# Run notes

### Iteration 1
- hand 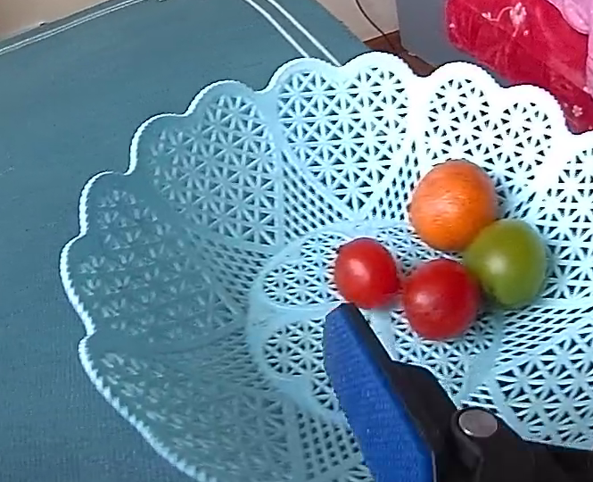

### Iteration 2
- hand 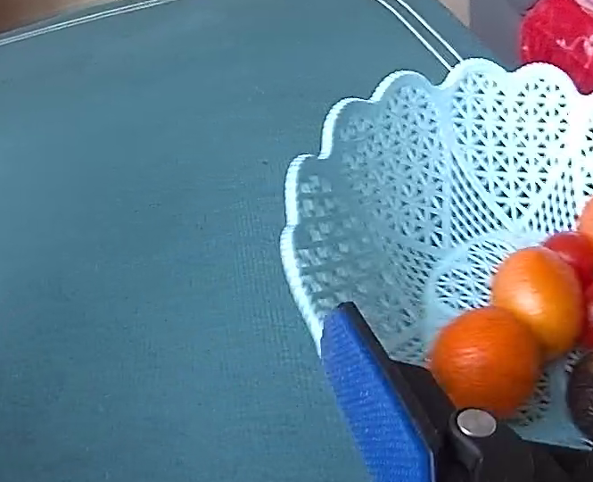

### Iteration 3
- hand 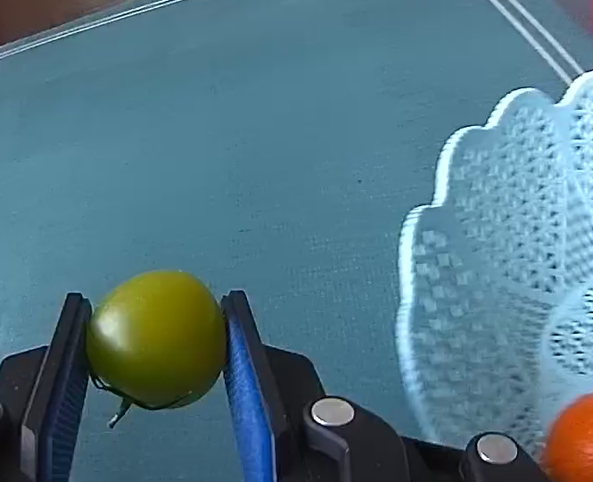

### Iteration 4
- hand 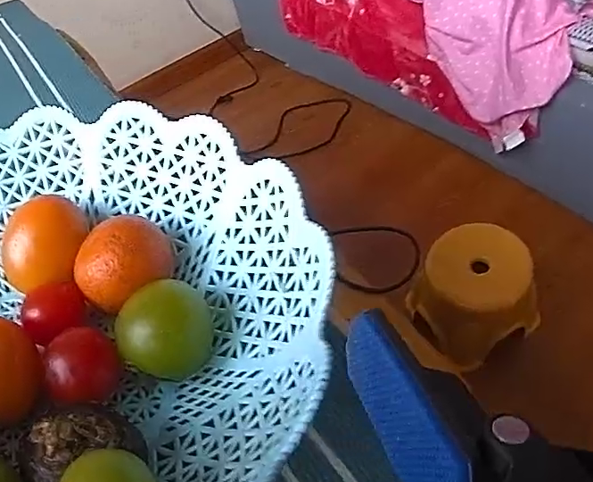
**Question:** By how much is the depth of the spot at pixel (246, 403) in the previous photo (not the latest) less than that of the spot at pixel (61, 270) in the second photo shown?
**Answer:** 6.6 inches

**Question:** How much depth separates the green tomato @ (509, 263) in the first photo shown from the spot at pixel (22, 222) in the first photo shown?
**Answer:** ~4.0 inches

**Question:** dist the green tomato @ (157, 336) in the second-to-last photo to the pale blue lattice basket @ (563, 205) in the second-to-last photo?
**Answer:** ~6.8 inches

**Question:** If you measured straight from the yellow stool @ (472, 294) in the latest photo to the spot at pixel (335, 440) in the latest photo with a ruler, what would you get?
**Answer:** ~29.8 inches

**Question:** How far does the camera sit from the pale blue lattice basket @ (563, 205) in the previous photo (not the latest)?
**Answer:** ~8.0 inches

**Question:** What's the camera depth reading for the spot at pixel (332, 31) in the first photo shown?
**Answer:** ~15.5 inches

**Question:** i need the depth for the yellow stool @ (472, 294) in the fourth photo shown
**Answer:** ~34.4 inches

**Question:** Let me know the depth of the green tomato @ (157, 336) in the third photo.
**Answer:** ~4.0 inches

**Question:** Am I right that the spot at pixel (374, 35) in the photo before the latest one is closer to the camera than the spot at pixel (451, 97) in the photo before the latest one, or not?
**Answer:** No

